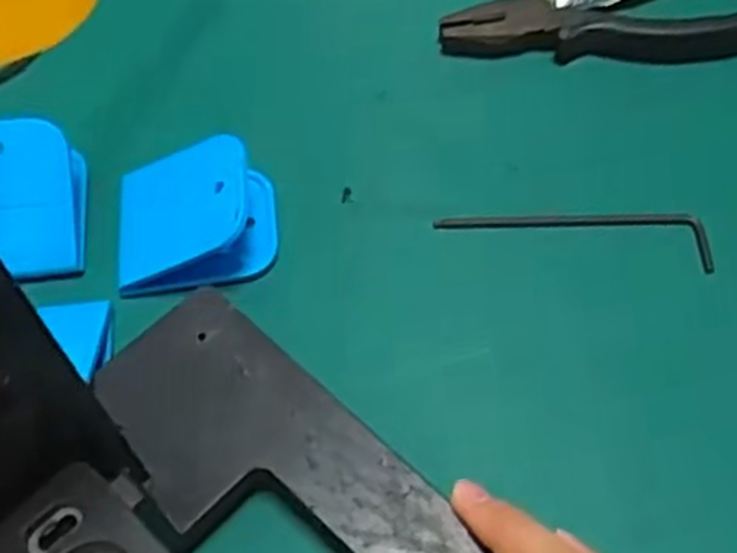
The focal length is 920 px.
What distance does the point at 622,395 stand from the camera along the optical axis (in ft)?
1.620

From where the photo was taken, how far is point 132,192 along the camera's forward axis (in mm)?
349

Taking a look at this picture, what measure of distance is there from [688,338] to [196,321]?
10.43 inches

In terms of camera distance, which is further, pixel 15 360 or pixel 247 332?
pixel 247 332

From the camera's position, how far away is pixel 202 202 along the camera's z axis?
0.330m

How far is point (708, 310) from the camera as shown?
0.450m

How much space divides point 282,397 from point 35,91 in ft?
0.647

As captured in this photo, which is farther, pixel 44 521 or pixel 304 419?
pixel 304 419

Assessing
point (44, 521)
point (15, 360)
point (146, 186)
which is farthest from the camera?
point (146, 186)

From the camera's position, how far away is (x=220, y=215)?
0.324m

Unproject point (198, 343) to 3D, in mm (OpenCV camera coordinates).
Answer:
(-54, 21, 308)

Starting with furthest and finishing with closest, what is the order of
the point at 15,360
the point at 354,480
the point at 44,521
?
1. the point at 354,480
2. the point at 44,521
3. the point at 15,360

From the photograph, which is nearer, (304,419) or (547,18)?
(304,419)

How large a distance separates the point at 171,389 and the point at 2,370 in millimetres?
103

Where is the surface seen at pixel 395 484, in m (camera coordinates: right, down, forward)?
(0.009, 0.063, 0.282)

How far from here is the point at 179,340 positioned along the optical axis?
1.011 feet

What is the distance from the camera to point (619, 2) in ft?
1.279

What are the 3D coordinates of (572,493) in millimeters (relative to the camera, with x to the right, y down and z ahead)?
(115, 122, 516)

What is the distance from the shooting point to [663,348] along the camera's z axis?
1.554ft

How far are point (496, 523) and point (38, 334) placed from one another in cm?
13.4

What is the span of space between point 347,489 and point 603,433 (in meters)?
0.259

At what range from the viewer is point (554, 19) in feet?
1.238

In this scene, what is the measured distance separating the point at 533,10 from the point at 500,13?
1.4 cm
